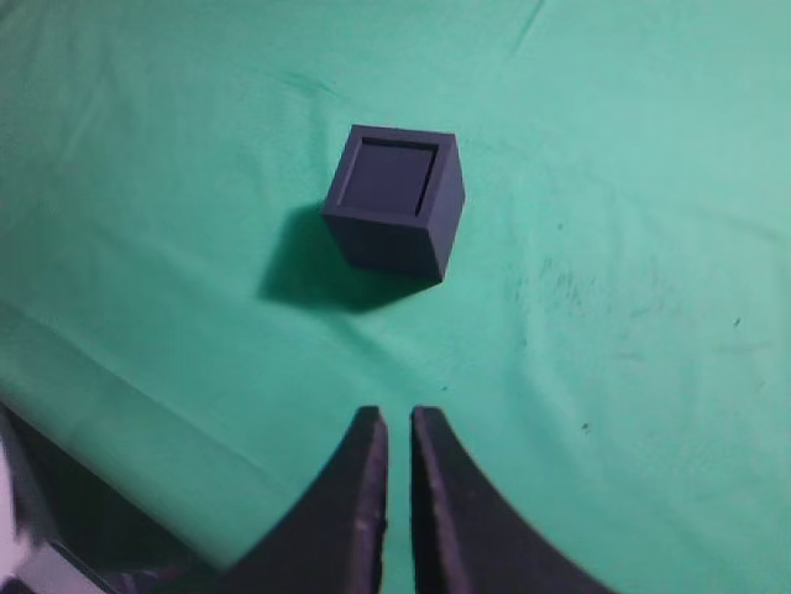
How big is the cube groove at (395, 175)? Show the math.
Real size ~ 5.7 cm
Opposite edges: (353, 167), (426, 182)
Apparent size = sqrt((426 - 353)**2 + (182 - 167)**2) = 75 px
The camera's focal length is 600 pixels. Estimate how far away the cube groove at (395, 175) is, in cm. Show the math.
Distance from the camera = focal length * real size / apparent size = 600 * 5.7 / 75 = 45.6 cm
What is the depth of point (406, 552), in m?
0.395
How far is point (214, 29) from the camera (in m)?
0.673
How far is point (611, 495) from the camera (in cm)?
38.7
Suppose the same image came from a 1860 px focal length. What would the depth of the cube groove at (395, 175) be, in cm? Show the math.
Distance from the camera = focal length * real size / apparent size = 1860 * 5.7 / 75 = 141.4 cm
